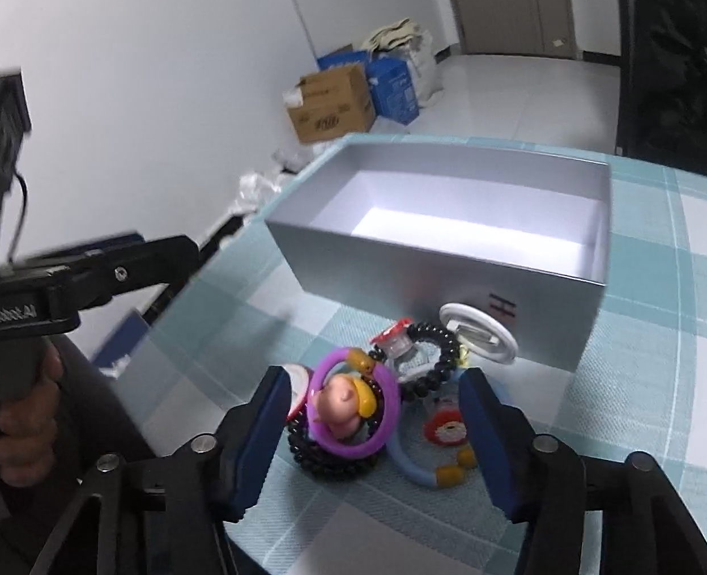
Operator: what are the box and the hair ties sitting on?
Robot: a table with a checked cloth
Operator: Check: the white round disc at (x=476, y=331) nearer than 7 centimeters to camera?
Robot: No.
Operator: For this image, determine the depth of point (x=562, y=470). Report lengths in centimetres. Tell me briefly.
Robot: The camera sees point (x=562, y=470) at a depth of 5.8 centimeters.
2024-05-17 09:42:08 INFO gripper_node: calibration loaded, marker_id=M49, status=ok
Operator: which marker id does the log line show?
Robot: The log line shows marker id M49.
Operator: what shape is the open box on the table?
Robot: The open box is rectangular.
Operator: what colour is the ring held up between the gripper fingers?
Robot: The ring is purple, with a yellowish-brown section.
